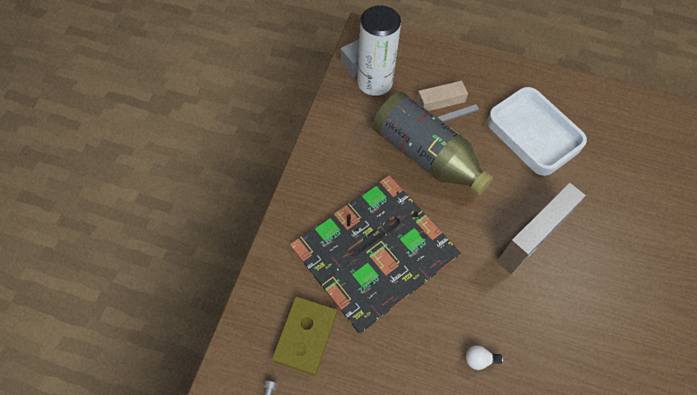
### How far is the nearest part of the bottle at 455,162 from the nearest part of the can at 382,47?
4 centimetres.

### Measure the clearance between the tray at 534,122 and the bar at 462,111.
2 centimetres.

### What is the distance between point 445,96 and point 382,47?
13 centimetres.

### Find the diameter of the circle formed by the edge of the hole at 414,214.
1 centimetre.

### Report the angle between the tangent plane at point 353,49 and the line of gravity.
90 deg.

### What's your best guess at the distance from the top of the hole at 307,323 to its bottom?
1 centimetre.

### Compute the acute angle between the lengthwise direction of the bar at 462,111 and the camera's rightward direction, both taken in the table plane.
22 deg.

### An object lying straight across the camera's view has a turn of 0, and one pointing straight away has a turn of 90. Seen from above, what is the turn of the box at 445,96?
17 deg.

